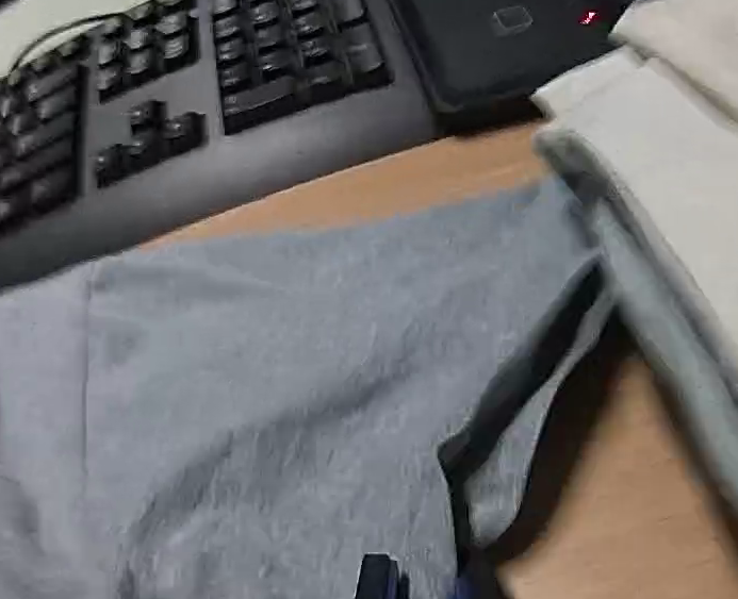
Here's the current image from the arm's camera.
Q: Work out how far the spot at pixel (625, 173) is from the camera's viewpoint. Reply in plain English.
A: 12.0 centimeters from the camera.
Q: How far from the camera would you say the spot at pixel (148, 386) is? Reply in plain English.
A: I'd estimate 18.5 centimeters.
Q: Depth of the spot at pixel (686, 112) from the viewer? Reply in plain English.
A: It's roughly 12.8 centimeters from the lens.
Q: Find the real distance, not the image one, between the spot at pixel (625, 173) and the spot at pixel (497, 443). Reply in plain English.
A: About 6.3 centimeters.
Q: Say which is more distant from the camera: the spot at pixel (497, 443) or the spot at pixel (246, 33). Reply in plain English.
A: The spot at pixel (246, 33), I'd say.
